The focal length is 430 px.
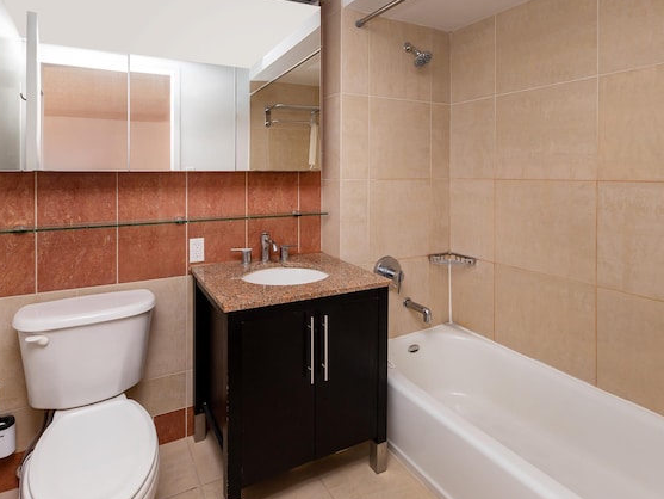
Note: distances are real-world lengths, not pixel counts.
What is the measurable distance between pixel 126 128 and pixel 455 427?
1696 millimetres

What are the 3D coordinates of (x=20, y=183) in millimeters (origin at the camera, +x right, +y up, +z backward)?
(-1184, 251, -1630)

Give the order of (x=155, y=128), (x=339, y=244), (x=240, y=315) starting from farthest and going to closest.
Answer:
(x=339, y=244) → (x=155, y=128) → (x=240, y=315)

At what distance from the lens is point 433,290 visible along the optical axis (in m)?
2.46

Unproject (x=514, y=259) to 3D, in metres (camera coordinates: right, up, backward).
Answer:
(0.90, -0.05, -2.13)

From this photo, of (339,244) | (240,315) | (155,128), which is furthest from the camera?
(339,244)

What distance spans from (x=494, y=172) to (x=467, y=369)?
1044 mm

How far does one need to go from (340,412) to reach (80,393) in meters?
0.97

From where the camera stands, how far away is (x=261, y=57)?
1.95 m

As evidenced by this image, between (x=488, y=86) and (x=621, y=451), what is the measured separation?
5.64 feet

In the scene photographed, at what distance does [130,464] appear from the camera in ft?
4.14

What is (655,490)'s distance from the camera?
152cm

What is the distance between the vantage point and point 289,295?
1.55 meters

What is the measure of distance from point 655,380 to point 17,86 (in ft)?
8.49

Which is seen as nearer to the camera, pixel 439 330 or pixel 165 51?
pixel 165 51

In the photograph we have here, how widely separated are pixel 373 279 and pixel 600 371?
1.02 m

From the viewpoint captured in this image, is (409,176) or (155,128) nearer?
(155,128)

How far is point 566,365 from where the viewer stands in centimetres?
192

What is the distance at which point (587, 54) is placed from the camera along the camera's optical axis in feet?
5.73

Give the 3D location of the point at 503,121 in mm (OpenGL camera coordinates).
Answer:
(846, 631, -2122)

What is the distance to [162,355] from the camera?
1.96 m

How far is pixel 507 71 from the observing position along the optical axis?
2084 mm

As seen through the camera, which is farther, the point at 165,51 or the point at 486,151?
the point at 486,151
